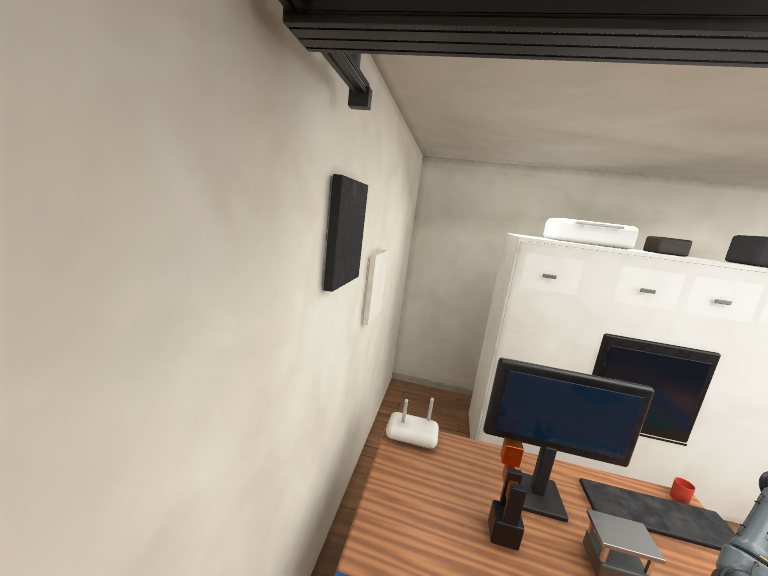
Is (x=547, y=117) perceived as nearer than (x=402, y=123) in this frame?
Yes

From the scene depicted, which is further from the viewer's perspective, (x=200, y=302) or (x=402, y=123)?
(x=402, y=123)

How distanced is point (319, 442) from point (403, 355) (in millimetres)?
2560

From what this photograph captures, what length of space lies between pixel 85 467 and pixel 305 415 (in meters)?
0.911

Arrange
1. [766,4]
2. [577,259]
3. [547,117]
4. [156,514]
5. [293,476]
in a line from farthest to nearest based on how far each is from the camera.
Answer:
1. [577,259]
2. [547,117]
3. [293,476]
4. [156,514]
5. [766,4]

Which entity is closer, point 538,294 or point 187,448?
point 187,448

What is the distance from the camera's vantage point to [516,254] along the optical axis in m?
2.537

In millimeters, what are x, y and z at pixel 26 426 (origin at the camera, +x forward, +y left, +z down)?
(401, 441, 171)

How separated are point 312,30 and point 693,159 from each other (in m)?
2.985

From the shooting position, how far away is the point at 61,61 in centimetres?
37.5

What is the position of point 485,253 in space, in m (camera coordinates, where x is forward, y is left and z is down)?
(3.639, -1.136, -0.386)

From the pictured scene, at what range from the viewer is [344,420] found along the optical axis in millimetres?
2036

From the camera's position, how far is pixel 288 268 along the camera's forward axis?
99.2 cm

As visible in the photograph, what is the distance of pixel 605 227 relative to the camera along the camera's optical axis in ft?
8.273

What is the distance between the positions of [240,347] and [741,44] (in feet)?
3.725

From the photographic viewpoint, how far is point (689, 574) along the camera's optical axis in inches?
53.87

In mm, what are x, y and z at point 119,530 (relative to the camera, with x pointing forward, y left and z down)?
(557, 453, 415)

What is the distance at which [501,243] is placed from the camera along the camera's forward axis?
11.751ft

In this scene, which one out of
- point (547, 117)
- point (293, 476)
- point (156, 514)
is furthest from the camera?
point (547, 117)

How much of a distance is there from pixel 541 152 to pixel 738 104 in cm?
138.3

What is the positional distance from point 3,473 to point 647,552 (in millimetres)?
1872

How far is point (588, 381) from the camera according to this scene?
148.1cm

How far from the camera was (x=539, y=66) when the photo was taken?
1.310 meters
